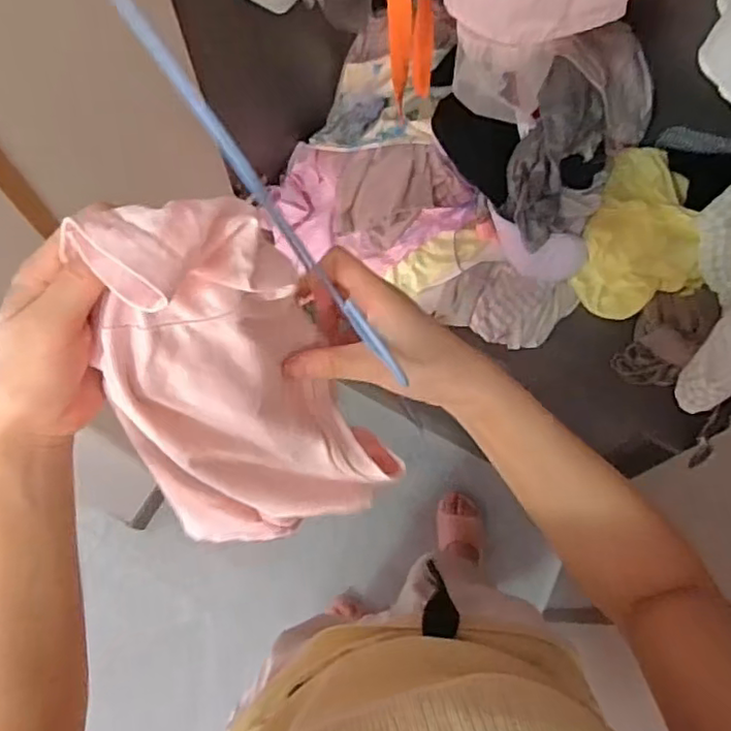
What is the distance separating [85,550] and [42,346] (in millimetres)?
1265

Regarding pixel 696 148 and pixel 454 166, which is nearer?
pixel 454 166

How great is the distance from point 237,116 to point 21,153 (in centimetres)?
53.3

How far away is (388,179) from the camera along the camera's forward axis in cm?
102.4

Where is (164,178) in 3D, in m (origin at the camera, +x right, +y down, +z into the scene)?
(-0.221, -0.206, 0.696)

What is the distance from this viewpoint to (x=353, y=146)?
1.062 metres

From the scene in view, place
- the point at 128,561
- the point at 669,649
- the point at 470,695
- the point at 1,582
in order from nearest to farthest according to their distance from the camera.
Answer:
the point at 470,695 → the point at 1,582 → the point at 669,649 → the point at 128,561

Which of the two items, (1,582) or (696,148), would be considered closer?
(1,582)

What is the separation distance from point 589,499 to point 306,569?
46.51 inches

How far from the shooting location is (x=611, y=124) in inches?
41.71

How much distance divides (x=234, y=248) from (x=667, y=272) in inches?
34.39

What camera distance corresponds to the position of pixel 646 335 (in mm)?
1012

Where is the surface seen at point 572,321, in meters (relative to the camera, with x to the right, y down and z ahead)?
(0.348, -0.074, 1.063)

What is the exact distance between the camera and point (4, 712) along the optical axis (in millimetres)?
347

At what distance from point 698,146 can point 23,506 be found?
48.28 inches

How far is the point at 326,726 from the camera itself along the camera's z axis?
30.2 cm

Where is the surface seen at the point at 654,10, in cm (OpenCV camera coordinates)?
(48.8, -60.0, 106.9)

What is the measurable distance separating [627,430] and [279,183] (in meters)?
0.732

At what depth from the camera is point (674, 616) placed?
38.7 cm

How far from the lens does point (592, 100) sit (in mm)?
985

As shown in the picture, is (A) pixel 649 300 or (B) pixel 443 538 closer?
(A) pixel 649 300

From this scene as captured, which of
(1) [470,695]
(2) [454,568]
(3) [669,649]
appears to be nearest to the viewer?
(1) [470,695]

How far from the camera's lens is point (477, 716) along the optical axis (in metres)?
0.279
